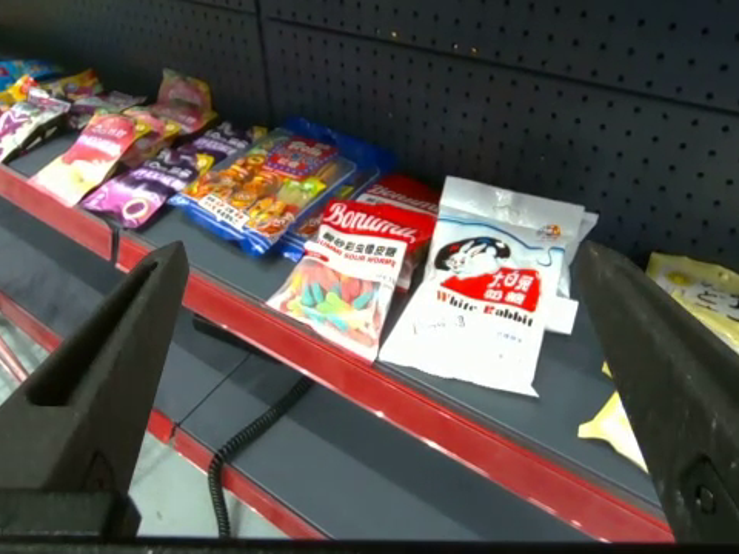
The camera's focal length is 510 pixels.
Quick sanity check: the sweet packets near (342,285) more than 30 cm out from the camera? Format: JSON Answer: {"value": true}
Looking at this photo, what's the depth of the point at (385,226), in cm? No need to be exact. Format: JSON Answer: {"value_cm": 51}
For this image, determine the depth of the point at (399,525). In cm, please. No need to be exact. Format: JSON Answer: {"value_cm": 74}
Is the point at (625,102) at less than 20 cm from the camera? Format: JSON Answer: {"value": false}
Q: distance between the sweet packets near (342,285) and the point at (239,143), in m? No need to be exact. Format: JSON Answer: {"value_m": 0.33}
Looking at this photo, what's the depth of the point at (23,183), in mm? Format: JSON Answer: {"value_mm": 666}
